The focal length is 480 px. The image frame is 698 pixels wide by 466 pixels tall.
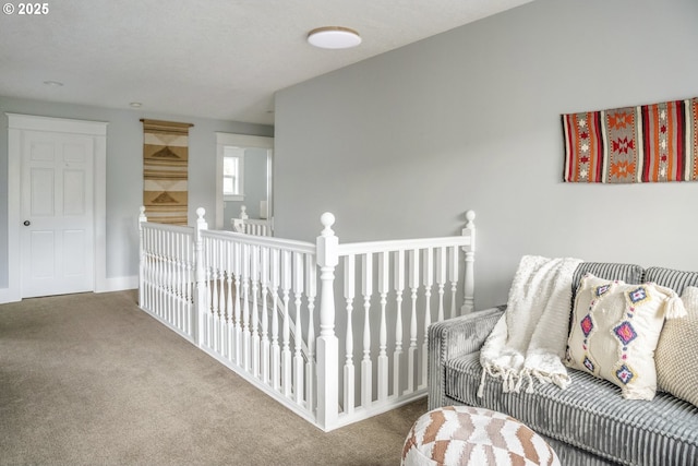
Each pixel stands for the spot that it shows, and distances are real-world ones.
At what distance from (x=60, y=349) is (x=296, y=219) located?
2272 millimetres

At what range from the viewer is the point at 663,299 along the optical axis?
183 centimetres

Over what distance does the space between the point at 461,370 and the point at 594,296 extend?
0.64 meters

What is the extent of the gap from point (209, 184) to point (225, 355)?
3.85 metres

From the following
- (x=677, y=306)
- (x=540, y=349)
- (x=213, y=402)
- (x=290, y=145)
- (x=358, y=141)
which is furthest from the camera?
(x=290, y=145)

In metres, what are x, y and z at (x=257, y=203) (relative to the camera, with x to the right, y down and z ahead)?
(-1.67, -0.54, 8.85)

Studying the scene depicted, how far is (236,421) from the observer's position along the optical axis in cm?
253

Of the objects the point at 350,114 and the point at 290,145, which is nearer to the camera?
the point at 350,114

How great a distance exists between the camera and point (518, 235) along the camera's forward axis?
2852 millimetres

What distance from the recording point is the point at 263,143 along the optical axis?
7.23m

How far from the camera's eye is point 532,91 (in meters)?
2.77

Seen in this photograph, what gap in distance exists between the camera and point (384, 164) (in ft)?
12.4

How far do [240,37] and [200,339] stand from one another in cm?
227

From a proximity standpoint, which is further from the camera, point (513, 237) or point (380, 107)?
point (380, 107)

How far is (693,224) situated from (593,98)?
79cm

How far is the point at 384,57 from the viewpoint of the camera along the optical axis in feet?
12.3

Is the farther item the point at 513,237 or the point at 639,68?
the point at 513,237

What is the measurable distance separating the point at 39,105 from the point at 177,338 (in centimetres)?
349

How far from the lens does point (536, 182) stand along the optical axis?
2760mm

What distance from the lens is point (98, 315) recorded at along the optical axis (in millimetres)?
4805

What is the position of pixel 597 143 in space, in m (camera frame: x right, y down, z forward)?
(1.28, -0.46, 2.49)

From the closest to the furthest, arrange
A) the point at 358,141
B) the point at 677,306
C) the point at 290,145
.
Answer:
1. the point at 677,306
2. the point at 358,141
3. the point at 290,145

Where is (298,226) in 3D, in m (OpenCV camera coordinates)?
(-0.50, -0.07, 4.81)
